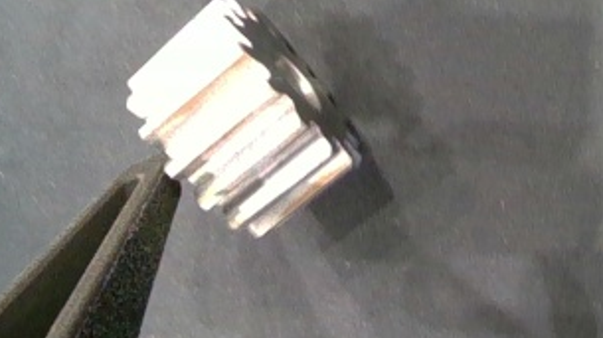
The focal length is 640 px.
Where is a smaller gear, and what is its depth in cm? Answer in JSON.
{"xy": [248, 117], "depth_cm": 11.0}
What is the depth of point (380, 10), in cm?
14.5
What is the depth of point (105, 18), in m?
0.150
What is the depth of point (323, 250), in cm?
16.0
